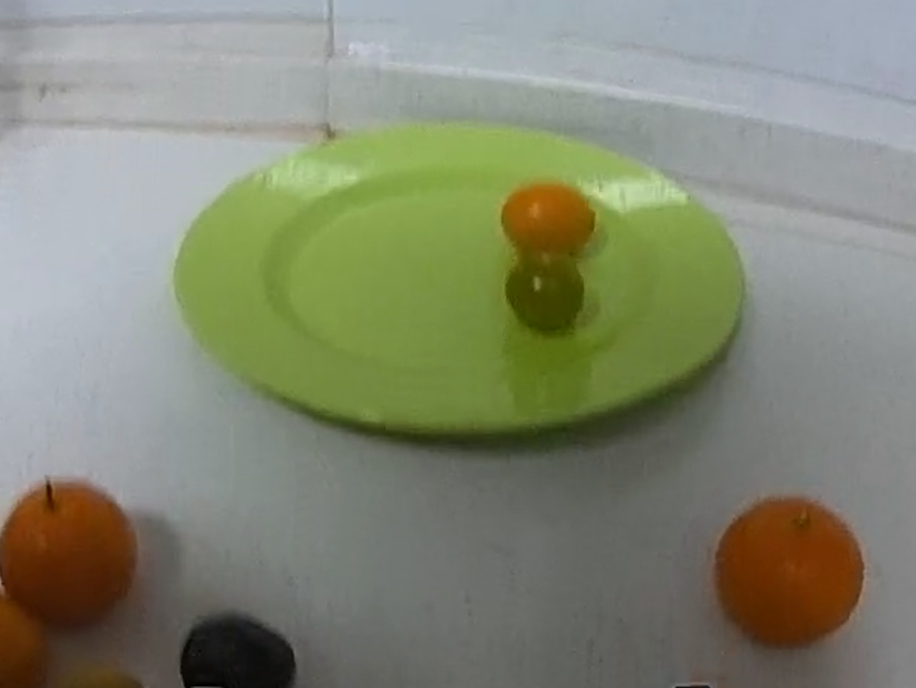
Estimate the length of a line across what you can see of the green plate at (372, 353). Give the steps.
Actual span ≈ 21.4 cm
Opposite edges: (172, 282), (746, 282)
Span in the image = 746 − 172 = 574 px
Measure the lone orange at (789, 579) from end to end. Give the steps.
Actual span ≈ 4.0 cm
Opposite edges: (789, 496), (789, 649)
Span in the image = 649 − 496 = 153 px
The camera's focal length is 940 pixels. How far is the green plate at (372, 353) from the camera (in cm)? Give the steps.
Distance = focal length × actual span ÷ span in the image = 940 × 21.4 ÷ 574 = 35.0 cm
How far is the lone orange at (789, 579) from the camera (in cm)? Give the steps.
Distance = focal length × actual span ÷ span in the image = 940 × 4.0 ÷ 153 = 24.6 cm
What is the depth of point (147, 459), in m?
0.294
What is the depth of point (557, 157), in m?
0.414
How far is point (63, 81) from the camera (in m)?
0.485
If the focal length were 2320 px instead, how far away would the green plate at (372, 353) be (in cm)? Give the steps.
Distance = focal length × actual span ÷ span in the image = 2320 × 21.4 ÷ 574 = 86.5 cm
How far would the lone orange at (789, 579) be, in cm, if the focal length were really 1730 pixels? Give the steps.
Distance = focal length × actual span ÷ span in the image = 1730 × 4.0 ÷ 153 = 45.2 cm
